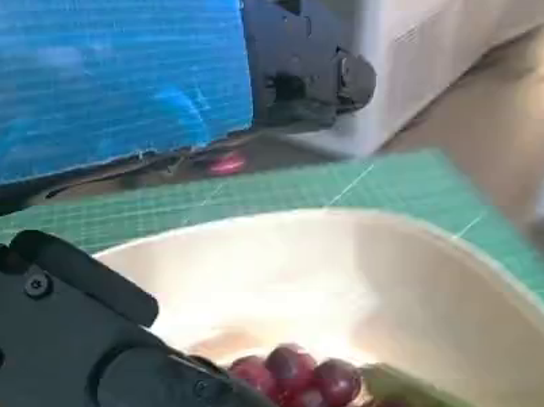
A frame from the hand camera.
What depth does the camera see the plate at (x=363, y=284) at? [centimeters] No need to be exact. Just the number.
29
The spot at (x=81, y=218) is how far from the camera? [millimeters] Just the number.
395
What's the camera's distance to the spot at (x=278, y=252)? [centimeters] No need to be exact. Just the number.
28
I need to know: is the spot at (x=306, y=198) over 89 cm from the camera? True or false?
False
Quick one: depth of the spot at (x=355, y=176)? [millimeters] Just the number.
427
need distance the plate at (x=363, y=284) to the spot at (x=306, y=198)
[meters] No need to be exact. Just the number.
0.13
